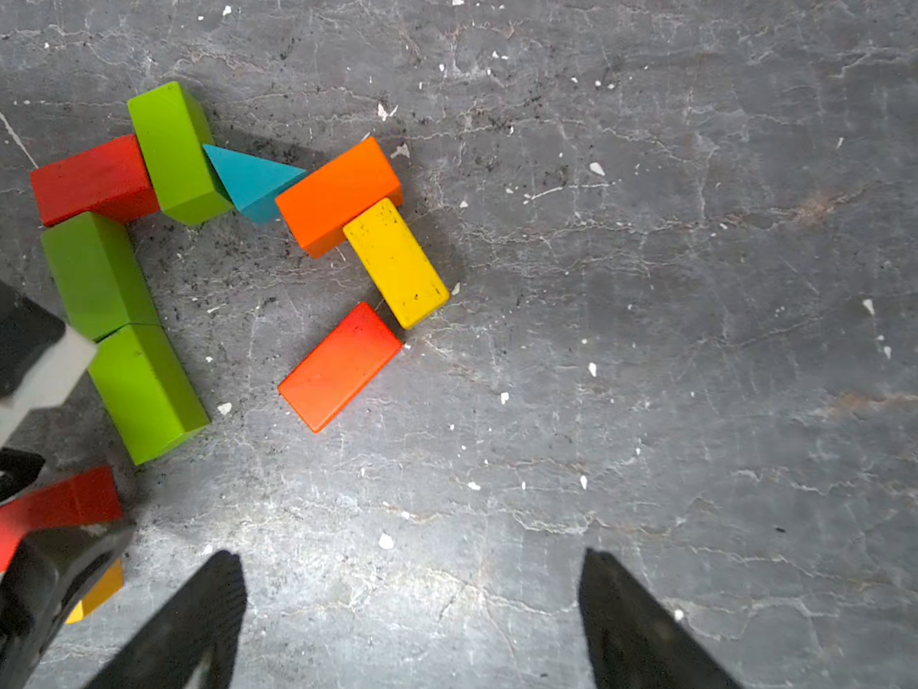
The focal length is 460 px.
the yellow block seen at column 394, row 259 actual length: 58 mm.
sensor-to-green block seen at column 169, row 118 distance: 242 mm.
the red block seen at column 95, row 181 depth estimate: 241 mm.
